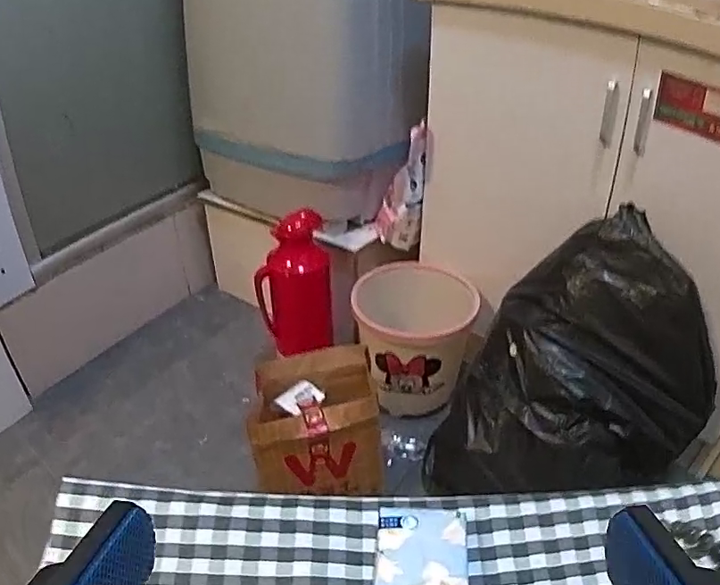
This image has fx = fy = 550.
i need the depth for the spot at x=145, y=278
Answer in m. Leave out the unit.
1.299

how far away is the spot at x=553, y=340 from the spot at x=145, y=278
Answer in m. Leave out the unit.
0.971

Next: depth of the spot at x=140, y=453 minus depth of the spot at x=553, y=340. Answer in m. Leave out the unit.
0.205

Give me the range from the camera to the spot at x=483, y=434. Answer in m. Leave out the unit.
0.845

